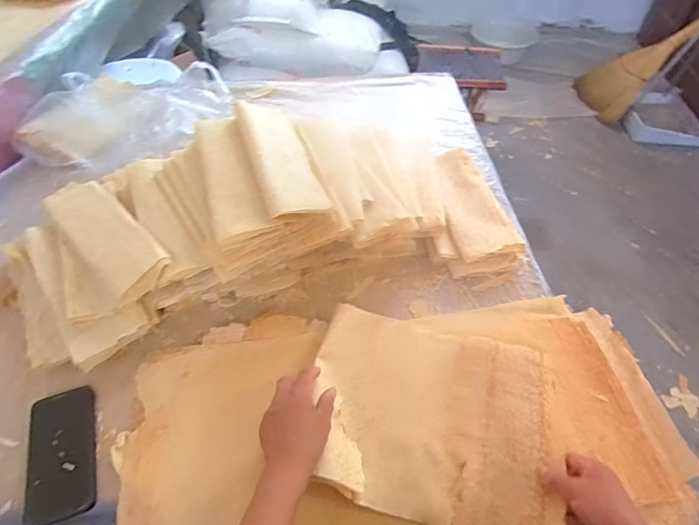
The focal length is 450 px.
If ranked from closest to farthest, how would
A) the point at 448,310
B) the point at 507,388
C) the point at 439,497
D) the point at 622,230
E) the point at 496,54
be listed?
the point at 439,497, the point at 507,388, the point at 448,310, the point at 622,230, the point at 496,54

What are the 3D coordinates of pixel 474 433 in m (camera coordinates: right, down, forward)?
(0.164, 0.223, 0.582)

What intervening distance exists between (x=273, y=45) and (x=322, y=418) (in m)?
1.70

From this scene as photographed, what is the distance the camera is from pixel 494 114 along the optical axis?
6.400 feet

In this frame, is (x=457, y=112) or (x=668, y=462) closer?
(x=668, y=462)

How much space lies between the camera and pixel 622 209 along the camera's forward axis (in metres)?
1.58

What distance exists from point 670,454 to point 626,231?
116.2 cm

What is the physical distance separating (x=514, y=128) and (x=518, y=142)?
0.340ft

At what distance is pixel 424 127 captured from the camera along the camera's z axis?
3.443 feet

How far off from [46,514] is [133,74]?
122.5 cm

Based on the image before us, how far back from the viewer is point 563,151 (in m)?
1.81

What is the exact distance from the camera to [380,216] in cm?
71.9

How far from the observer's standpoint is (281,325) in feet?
2.23

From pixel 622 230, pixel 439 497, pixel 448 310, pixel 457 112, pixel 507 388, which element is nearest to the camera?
pixel 439 497

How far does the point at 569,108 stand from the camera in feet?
6.56

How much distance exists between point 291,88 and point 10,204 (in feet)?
2.20

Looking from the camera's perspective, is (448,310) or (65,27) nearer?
(448,310)

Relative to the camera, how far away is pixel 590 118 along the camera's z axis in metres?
1.95

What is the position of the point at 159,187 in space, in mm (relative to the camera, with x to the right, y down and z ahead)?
(-320, -127, 753)

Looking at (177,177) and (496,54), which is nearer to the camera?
(177,177)

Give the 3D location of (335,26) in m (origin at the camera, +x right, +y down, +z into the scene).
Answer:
(-0.056, -0.969, 1.833)

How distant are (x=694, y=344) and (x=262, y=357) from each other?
124.0 cm

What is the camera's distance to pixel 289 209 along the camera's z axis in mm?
655
